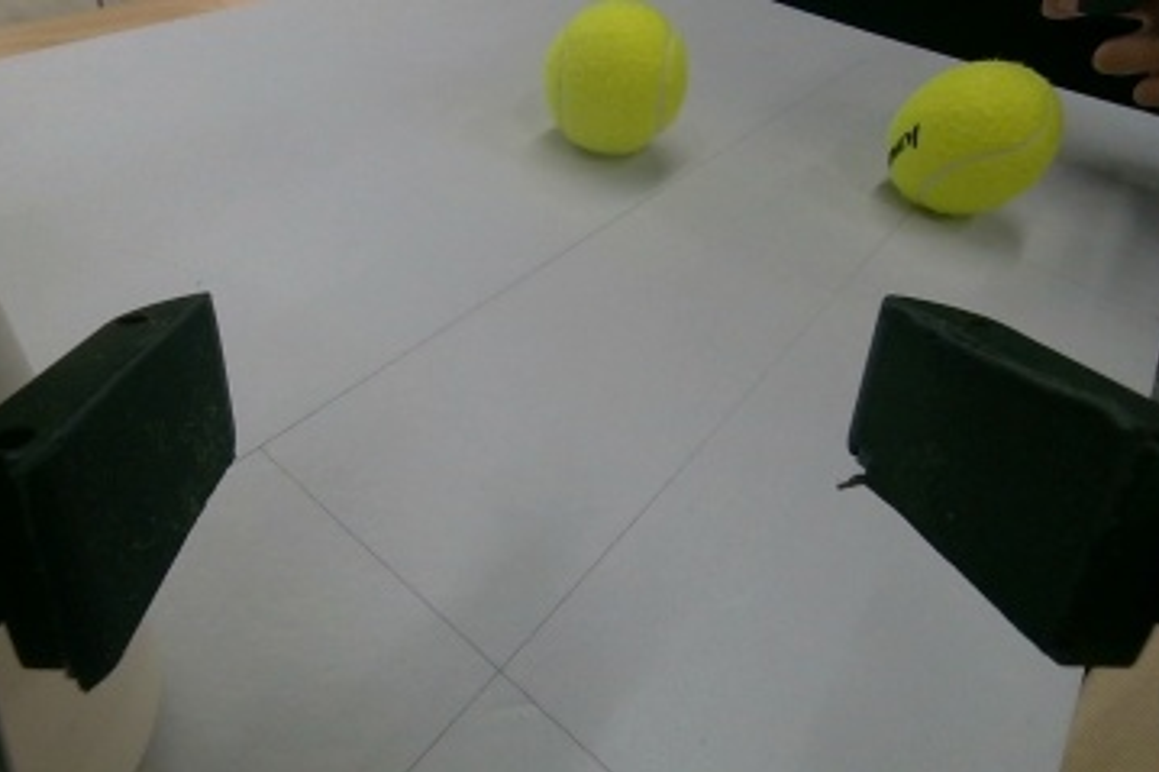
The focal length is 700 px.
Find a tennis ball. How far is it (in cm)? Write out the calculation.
Pixel: (973, 134)
Edge pixels: (974, 62), (974, 211)
Apparent size = 211 - 62 = 149 px
Physical size ≈ 6.3 cm
Depth = focal length · physical size / apparent size = 700 · 6.3 / 149 = 29.6 cm
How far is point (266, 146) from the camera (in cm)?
30.5
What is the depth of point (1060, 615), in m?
0.06
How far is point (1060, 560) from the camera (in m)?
0.06
